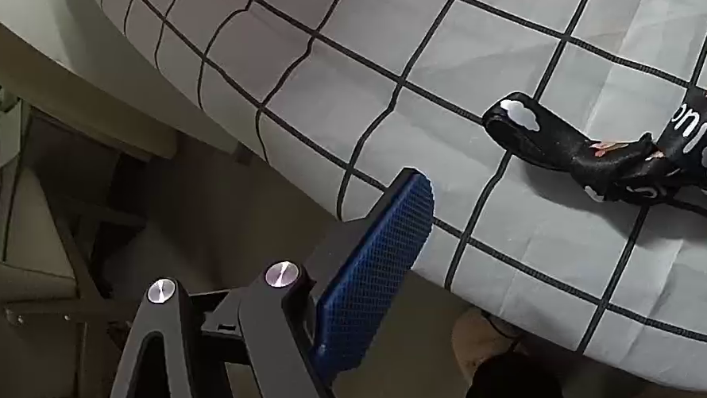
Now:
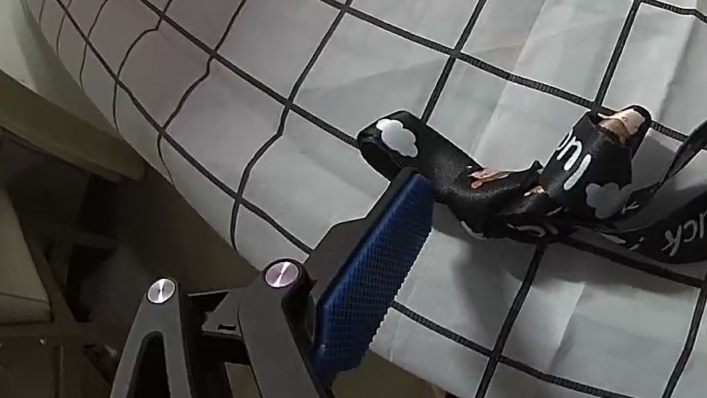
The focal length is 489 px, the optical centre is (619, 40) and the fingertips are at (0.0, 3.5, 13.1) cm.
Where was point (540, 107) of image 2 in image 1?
[644, 87]
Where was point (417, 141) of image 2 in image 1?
[537, 118]
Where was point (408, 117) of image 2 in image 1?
[524, 97]
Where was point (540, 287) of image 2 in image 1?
[644, 243]
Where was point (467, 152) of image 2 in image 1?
[577, 127]
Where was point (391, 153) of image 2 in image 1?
[517, 128]
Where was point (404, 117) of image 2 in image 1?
[521, 97]
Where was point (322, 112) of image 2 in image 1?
[438, 90]
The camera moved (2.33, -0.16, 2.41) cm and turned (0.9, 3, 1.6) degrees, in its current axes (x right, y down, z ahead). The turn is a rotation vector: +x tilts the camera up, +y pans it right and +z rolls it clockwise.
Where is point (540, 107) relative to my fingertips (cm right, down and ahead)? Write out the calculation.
Same point in image 1: (644, 87)
Lens distortion: small
Without the rotation = (644, 87) rotated by (-0.9, -3, -1.6) degrees = (620, 94)
Disparity in x = 620 - 540 = 80 px
Pixels from centre = 620 - 619 = 1 px
Depth = (focal length * move right - pixels from centre * move ahead) / disparity = (489 * 2.33 - 1 * 2.41) / 80 = (1139.37 - 2.41) / 80 = 1136.96 / 80 = 14.2 cm
Right of the camera = (x - centre x) * depth / focal length = (540 - 619) * 14.2 / 489 = -2.3 cm
Down from the camera = (y - centre y) * depth / focal length = (107 - 40) * 14.2 / 489 = 1.9 cm
Offset = (right, down, depth) - fingertips = (-2.3, 1.9, 14.2) - (0.0, 3.5, 13.1) = (-2.3, -1.6, 1.1) cm
Is that point where the fingertips would close? no
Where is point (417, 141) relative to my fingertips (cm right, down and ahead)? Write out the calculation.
Same point in image 1: (537, 118)
Lens distortion: too large to triangulate
Estimated depth ~ 12.1 cm
Right of the camera ~ -5.4 cm
Down from the camera ~ 2.7 cm
Offset = (right, down, depth) - fingertips = (-5.4, 2.7, 12.1) - (0.0, 3.5, 13.1) = (-5.4, -0.8, -1.0) cm
Is that point where the fingertips would close? no
